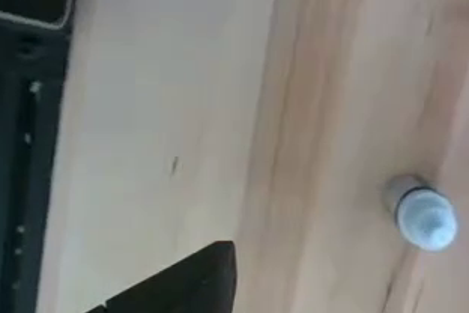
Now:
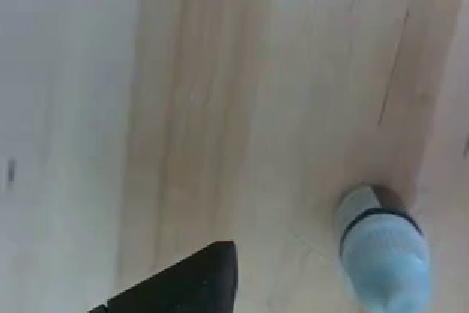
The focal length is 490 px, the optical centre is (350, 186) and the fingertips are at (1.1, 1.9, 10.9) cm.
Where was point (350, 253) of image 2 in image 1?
[404, 212]
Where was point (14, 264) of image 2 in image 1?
[169, 228]
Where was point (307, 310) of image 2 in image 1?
[364, 260]
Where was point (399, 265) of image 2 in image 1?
[437, 216]
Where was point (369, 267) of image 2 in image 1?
[417, 217]
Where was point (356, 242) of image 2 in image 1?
[408, 205]
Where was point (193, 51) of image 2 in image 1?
[297, 87]
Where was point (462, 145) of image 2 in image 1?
out of view
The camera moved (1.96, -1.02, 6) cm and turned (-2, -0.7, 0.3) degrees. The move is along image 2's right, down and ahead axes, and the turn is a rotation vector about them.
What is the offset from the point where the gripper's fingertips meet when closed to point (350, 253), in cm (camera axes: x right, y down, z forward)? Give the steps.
In image 1: (404, 212)
Lens distortion: small
Without the rotation = (404, 212) rotated by (2, 0.7, -0.3) degrees = (410, 195)
Parallax in x = 410 − 350 = 60 px
Pixels from centre = 410 − 350 = 60 px
Depth = (focal length × move right − pixels from centre × move ahead) ÷ parallax = (490 × 1.96 − 60 × 6) ÷ 60 = (960.4 − 360) ÷ 60 = 600.4 ÷ 60 = 10.0 cm
Right of the camera = (x − centre x) × depth ÷ focal length = (350 − 350) × 10.0 ÷ 490 = 0.0 cm
Down from the camera = (y − centre y) × depth ÷ focal length = (253 − 186) × 10.0 ÷ 490 = 1.4 cm
From the fingertips = (right, down, depth) − fingertips = (0.0, 1.4, 10.0) − (1.1, 1.9, 10.9) = (-1.1, -0.5, -0.9) cm
Would closing now pinch that exact spot? yes
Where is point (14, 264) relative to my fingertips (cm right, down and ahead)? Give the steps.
In image 1: (169, 228)
Lens distortion: small
Without the rotation = (169, 228) rotated by (2, 0.7, -0.3) degrees = (176, 212)
Parallax in x = 176 − 14 = 162 px
Pixels from centre = 176 − 350 = -174 px
Depth = (focal length × move right − pixels from centre × move ahead) ÷ parallax = (490 × 1.96 − (-174) × 6) ÷ 162 = (960.4 − (-1044)) ÷ 162 = 2004.4 ÷ 162 = 12.4 cm
Right of the camera = (x − centre x) × depth ÷ focal length = (14 − 350) × 12.4 ÷ 490 = -8.5 cm
Down from the camera = (y − centre y) × depth ÷ focal length = (264 − 186) × 12.4 ÷ 490 = 2.0 cm
From the fingertips = (right, down, depth) − fingertips = (-8.5, 2.0, 12.4) − (1.1, 1.9, 10.9) = (-9.6, 0.1, 1.5) cm
Would closing now pinch that exact spot? no
